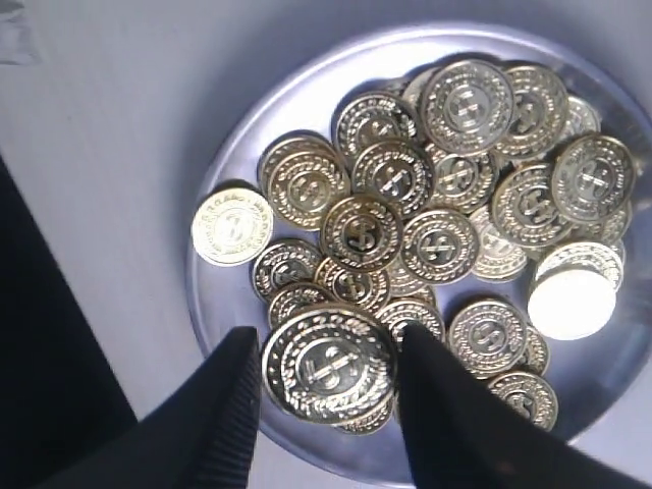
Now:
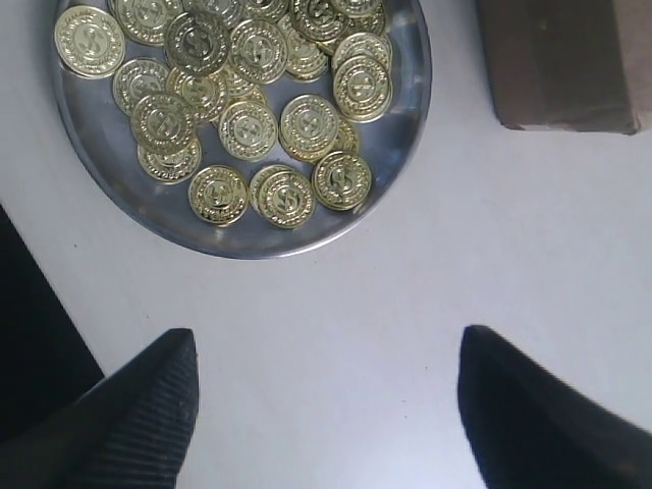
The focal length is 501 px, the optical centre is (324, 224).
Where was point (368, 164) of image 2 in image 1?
[556, 395]
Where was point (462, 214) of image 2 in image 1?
out of view
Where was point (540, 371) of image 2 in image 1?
on the gripper
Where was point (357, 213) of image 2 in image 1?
hidden
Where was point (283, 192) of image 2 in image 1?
hidden
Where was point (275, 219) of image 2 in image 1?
hidden
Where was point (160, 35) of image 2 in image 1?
[317, 219]
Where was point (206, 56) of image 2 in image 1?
[370, 250]
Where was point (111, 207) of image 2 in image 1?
hidden
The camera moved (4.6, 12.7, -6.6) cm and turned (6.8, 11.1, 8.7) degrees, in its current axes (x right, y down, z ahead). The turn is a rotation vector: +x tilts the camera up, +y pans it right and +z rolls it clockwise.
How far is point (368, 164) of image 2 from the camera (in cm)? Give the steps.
In image 1: (556, 395)
Lens distortion: small
Corrected for the turn = (556, 395) rotated by (-6.8, -11.1, -8.7) degrees = (480, 419)
Shift in y = 419 − 164 = 255 px
Pixels from centre = 419 − 224 = 195 px
Depth = (focal length × move down − pixels from centre × move ahead) / shift = (501 × 12.7 − 195 × (-6.6)) / 255 = (6362.7 − (-1287)) / 255 = 7649.7 / 255 = 30.0 cm
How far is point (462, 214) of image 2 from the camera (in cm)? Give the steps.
In image 1: out of view, so can't triangulate
Depth by eye ≈ 32.5 cm
